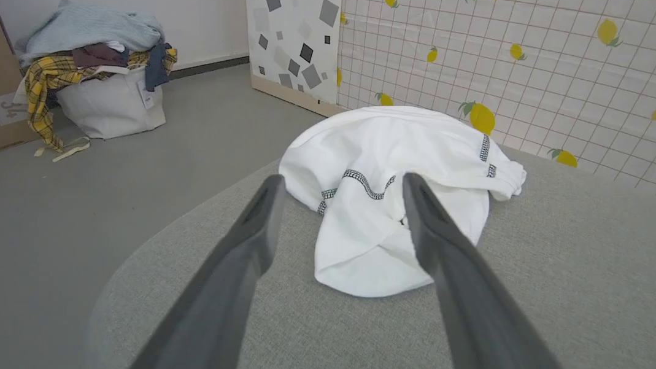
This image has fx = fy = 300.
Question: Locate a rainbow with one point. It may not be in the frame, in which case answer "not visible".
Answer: not visible

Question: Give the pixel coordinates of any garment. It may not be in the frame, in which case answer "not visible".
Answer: (370, 135)

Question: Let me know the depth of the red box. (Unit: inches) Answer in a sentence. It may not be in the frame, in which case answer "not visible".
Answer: not visible

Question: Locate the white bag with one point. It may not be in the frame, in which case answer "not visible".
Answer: (106, 100)

